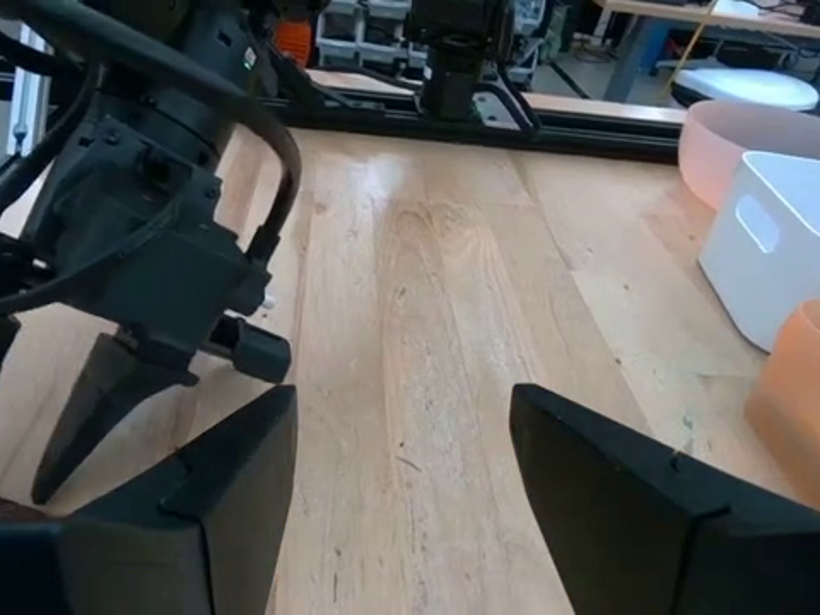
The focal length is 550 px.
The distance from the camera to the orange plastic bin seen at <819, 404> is 25.5 cm.
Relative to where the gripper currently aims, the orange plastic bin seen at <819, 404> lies 20.9 cm to the right and 7.6 cm down.
